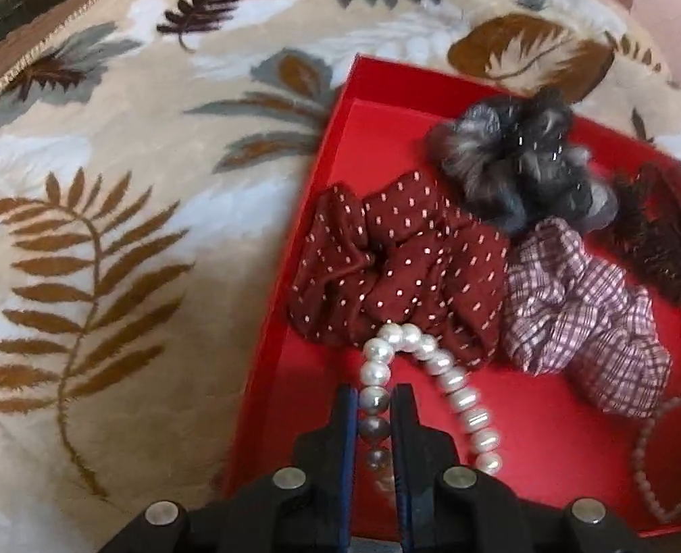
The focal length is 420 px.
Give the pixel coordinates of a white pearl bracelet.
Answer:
[446,369]

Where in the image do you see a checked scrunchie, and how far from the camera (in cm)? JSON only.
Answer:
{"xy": [581, 302], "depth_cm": 15.3}

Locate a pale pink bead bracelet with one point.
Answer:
(656, 472)

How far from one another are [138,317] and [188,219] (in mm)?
56

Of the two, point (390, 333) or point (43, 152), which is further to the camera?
point (43, 152)

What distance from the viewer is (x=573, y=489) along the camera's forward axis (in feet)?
0.45

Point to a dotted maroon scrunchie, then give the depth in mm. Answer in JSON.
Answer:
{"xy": [392, 261], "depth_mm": 151}

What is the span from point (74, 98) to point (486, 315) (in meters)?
0.32

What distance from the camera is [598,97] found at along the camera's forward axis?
28.6 centimetres

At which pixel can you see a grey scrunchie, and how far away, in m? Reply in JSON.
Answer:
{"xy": [513, 161], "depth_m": 0.174}

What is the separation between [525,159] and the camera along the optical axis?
6.69 inches

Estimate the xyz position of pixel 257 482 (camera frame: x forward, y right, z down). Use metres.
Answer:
(0.079, -0.018, 0.043)

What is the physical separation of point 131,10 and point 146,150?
0.21m

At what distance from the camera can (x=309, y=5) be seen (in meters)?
0.31

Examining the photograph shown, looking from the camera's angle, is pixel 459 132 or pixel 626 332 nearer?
pixel 626 332

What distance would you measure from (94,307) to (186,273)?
47mm

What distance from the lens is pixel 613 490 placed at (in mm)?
135

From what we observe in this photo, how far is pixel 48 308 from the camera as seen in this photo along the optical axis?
0.535ft

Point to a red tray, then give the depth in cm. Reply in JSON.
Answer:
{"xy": [305, 377], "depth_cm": 15.6}

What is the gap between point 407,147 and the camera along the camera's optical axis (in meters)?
0.23

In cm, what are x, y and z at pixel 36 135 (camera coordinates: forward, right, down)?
(22.9, -22.3, -10.3)

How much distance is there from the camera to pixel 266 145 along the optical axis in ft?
0.72

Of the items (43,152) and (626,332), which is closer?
(626,332)
